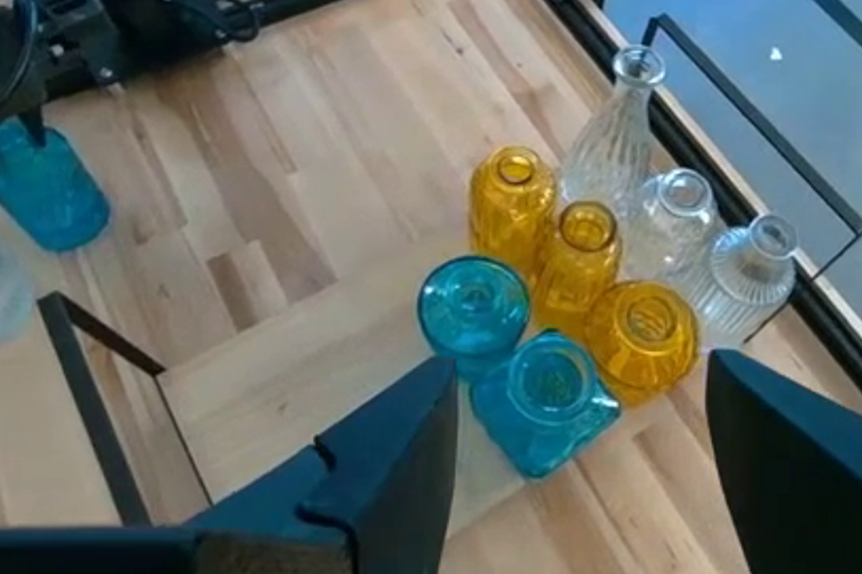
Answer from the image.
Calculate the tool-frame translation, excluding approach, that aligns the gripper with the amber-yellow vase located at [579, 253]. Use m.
right 0.025 m and down 0.085 m
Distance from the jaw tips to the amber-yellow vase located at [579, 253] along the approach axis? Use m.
0.299 m
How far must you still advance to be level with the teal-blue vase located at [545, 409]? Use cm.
21.0 cm
